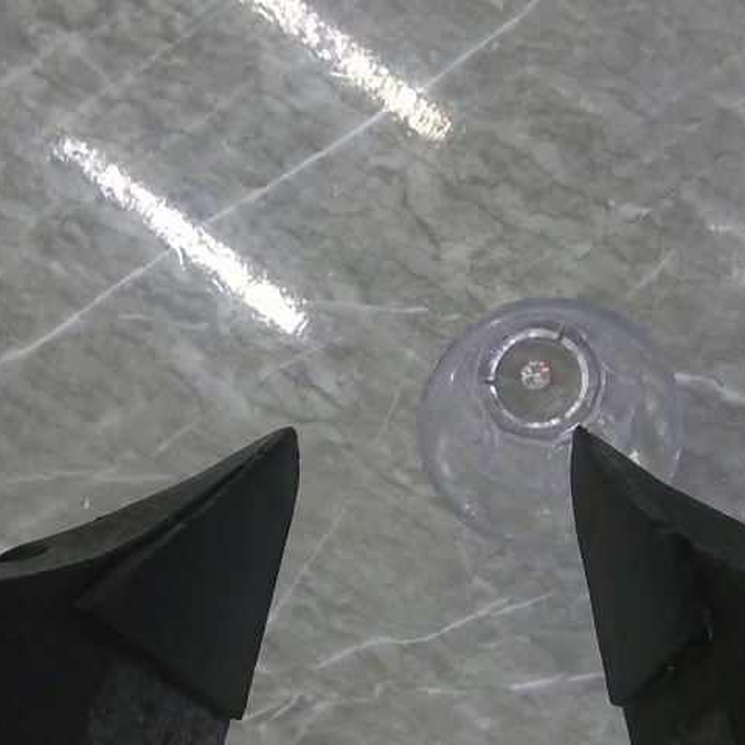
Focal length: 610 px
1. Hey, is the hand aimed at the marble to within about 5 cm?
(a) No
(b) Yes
a
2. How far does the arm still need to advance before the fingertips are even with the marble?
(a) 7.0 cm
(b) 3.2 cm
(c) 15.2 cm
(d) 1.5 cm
c
